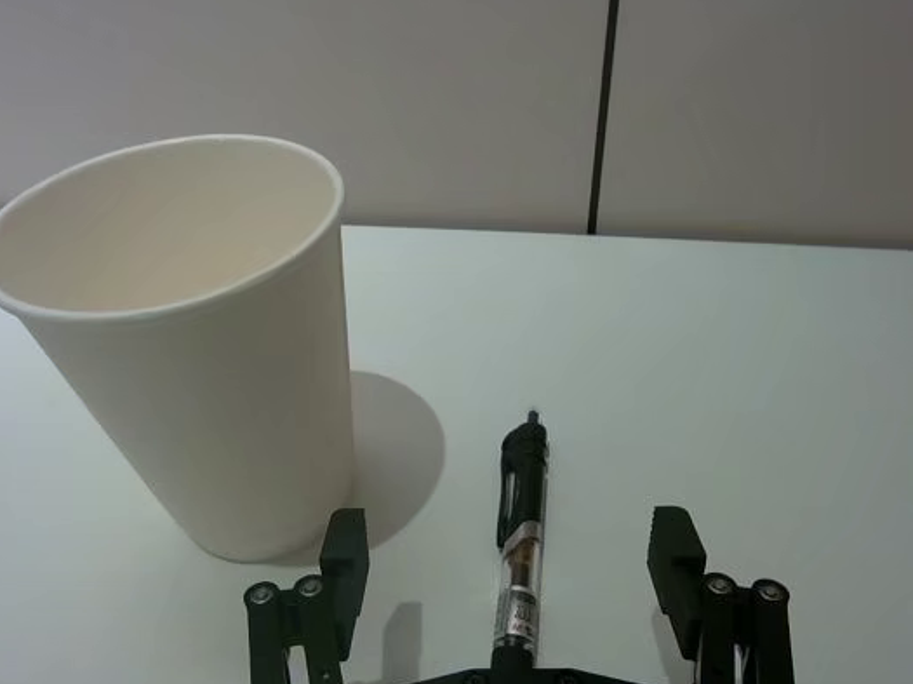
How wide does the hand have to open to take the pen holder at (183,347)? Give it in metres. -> 0.078 metres
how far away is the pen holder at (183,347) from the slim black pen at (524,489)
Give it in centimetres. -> 12.3 centimetres
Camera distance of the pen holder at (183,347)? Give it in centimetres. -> 14.8 centimetres
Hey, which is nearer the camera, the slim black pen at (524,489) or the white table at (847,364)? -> The slim black pen
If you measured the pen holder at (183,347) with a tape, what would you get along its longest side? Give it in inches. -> 4.6 inches
